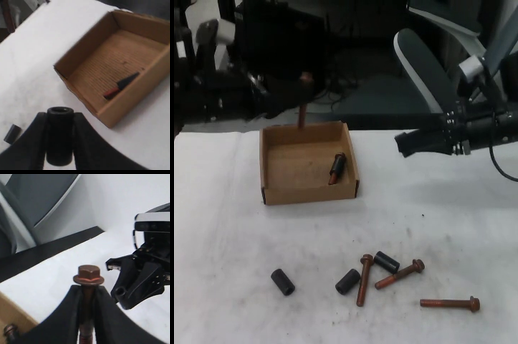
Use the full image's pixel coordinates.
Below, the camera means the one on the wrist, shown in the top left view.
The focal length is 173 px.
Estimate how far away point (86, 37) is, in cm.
33.6
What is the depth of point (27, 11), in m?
3.089
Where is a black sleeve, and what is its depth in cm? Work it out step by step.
Position in the image: (60, 136)
Endpoints: (47, 136), (72, 136)
Size in the image = 72 - 47 = 25 px
Physical size ≈ 1.5 cm
Distance = focal length · physical size / size in the image = 173 · 1.5 / 25 = 10.4 cm
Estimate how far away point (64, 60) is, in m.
0.338
